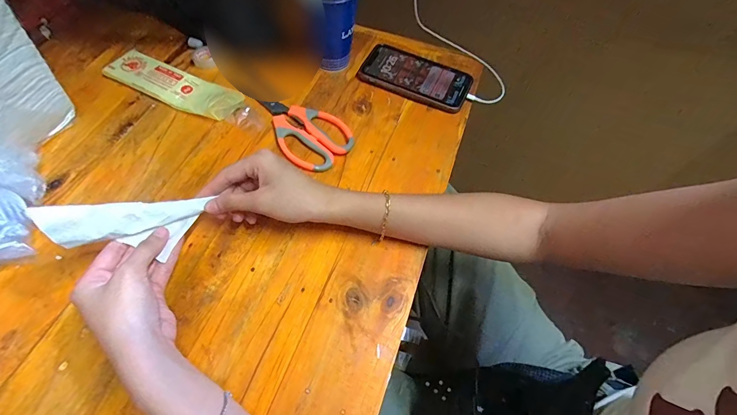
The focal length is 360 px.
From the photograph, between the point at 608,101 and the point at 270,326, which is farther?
the point at 608,101

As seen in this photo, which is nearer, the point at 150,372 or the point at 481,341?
the point at 150,372

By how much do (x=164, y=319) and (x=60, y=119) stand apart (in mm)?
309

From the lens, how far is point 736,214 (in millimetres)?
216

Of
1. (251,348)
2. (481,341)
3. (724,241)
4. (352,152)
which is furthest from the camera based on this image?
(481,341)

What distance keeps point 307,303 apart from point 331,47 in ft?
1.12

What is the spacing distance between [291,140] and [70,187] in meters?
0.25

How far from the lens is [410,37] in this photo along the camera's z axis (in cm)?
56.3

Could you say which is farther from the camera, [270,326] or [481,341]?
[481,341]

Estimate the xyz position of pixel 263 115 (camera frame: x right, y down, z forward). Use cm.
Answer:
(-13.6, -11.8, 46.2)

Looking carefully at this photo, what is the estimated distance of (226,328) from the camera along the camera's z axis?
1.088ft

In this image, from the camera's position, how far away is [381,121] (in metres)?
0.47

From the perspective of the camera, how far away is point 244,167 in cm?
34.3

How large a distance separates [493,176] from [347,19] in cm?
36.1

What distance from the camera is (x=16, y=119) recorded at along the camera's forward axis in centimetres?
38.3

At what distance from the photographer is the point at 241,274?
0.36 meters

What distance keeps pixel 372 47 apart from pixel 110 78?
36.0 cm

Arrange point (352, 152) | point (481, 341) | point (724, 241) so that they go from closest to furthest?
point (724, 241) → point (352, 152) → point (481, 341)

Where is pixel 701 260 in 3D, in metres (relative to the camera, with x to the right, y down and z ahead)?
(0.229, 0.037, 0.247)

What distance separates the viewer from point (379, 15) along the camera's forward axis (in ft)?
1.85

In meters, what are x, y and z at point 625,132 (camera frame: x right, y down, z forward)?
(0.361, -0.105, 0.505)

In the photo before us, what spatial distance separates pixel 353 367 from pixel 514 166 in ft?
1.47

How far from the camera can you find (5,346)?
313 millimetres
